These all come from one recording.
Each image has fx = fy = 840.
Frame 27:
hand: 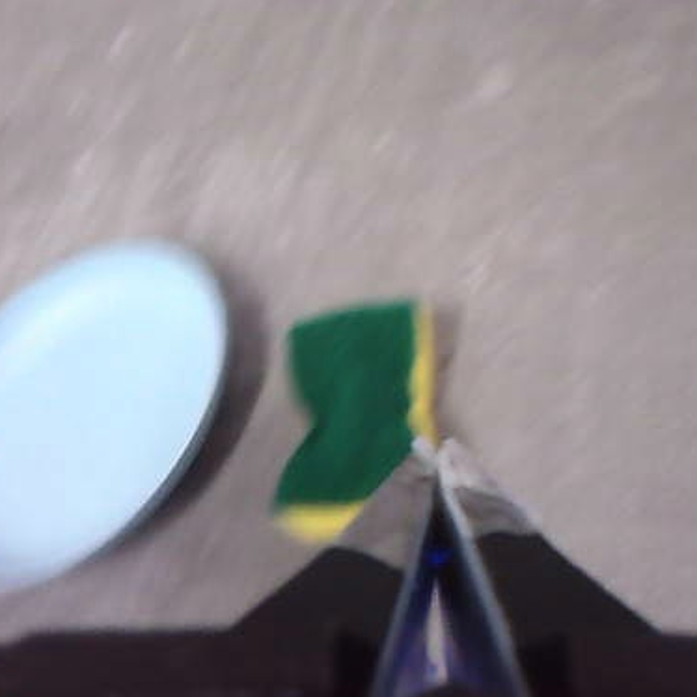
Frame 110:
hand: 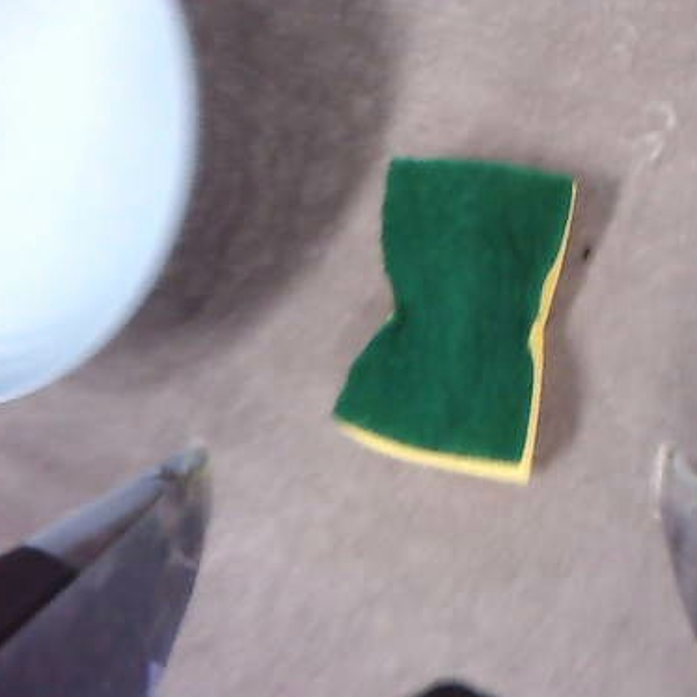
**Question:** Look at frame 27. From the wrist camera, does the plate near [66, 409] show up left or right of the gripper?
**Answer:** Left.

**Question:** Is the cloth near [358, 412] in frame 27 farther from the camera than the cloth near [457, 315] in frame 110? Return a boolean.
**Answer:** True

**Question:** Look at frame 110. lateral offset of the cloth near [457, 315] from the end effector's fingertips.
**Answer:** Right: 0.3 in.

